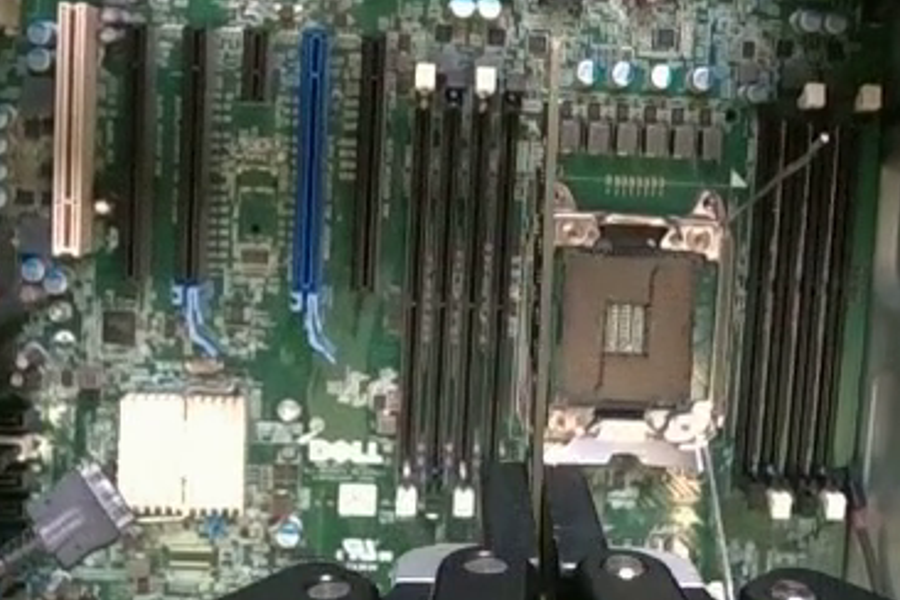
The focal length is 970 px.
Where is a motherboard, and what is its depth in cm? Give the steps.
Pixel: (375, 210)
Edges: (17, 286), (867, 257)
Apparent span = √((867 − 17)² + (286 − 257)²) = 850 px
Physical span ≈ 30.8 cm
Distance from the camera = focal length × physical span / apparent span = 970 × 30.8 / 850 = 35.1 cm
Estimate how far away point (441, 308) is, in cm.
34.9
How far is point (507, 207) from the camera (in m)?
0.346
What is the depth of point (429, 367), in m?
0.350
